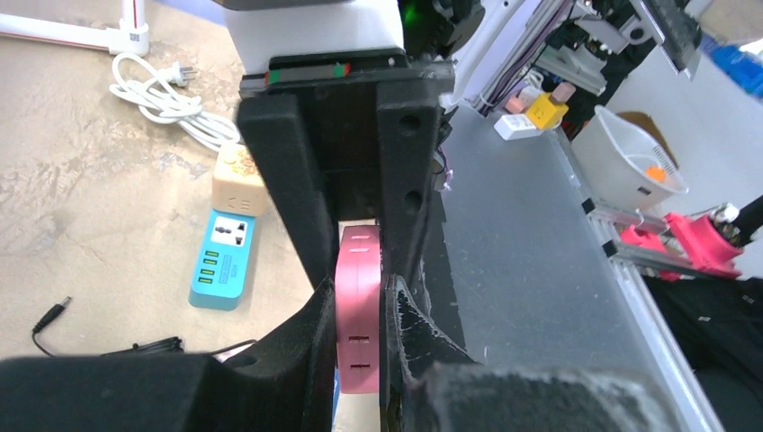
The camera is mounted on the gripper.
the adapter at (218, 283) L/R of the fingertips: left
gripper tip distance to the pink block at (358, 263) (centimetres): 1.2
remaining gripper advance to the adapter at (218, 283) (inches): 5.1
